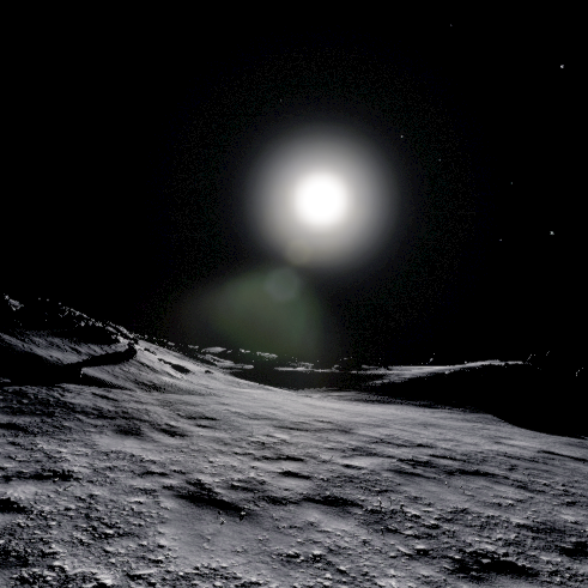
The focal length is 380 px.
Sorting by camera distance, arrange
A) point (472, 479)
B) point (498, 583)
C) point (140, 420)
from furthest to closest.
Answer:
point (140, 420), point (472, 479), point (498, 583)

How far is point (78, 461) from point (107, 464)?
1.49ft

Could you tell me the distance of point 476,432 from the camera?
1301 cm

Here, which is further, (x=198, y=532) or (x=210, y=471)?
(x=210, y=471)

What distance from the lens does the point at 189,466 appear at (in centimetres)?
672

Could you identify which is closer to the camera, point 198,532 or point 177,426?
point 198,532

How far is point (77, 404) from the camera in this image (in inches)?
403

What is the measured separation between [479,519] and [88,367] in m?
14.7

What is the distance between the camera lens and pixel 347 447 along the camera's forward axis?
935 centimetres

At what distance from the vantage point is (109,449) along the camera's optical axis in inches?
284

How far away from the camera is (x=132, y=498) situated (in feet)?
16.9

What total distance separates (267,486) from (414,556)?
7.85ft

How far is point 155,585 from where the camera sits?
3495mm

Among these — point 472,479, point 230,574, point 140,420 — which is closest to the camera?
point 230,574

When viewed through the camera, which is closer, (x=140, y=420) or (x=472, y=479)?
(x=472, y=479)

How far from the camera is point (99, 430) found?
856cm

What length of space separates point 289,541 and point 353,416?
10235 mm

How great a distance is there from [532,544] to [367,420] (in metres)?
8.39

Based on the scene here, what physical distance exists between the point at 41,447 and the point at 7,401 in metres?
3.59

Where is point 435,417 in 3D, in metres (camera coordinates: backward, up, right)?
(-15.89, -5.02, 5.69)

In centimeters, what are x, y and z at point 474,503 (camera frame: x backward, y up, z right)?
(-642, -337, 290)

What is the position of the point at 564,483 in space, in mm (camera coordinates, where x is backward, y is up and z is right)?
(-8182, -3896, 5544)

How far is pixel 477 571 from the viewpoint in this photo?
436 centimetres
